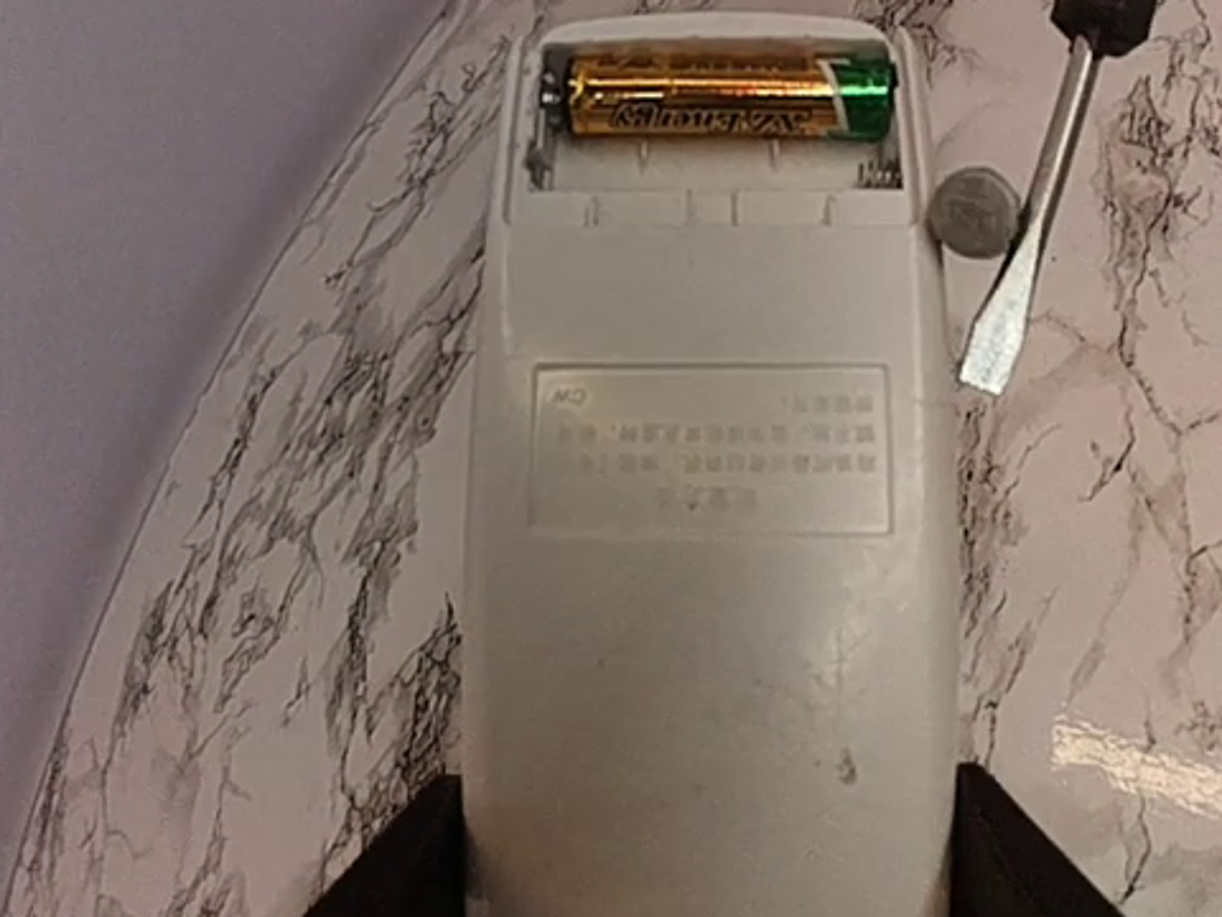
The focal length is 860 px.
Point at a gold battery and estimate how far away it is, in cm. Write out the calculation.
Pixel: (767, 95)
Edge pixels: (566, 92), (892, 96)
Apparent size = sqrt((892 - 566)^2 + (96 - 92)^2) = 326 px
Real size ≈ 4.1 cm
Distance = focal length * real size / apparent size = 860 * 4.1 / 326 = 10.8 cm
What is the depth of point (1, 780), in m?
0.408
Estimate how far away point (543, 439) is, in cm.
8.9
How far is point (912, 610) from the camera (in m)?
0.083
